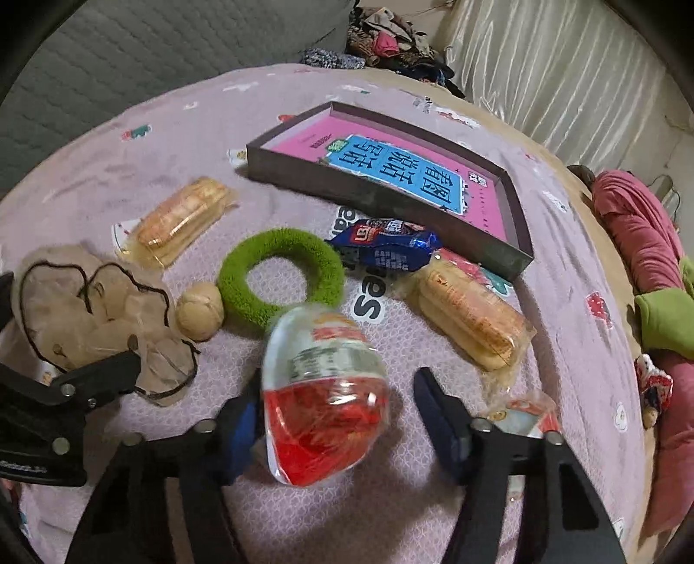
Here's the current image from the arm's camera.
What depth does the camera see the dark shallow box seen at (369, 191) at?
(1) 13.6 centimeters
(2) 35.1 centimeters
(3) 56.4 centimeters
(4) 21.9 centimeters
4
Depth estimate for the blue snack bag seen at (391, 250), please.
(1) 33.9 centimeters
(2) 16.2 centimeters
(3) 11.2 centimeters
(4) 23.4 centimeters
2
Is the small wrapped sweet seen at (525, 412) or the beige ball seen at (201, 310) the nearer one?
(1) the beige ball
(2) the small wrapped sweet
2
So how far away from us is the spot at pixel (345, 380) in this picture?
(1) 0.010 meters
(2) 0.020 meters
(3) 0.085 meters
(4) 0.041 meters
3
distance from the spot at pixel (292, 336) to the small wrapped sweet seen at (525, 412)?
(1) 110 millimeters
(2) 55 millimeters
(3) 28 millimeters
1
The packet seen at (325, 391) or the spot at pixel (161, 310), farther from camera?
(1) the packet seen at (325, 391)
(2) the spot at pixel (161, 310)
2
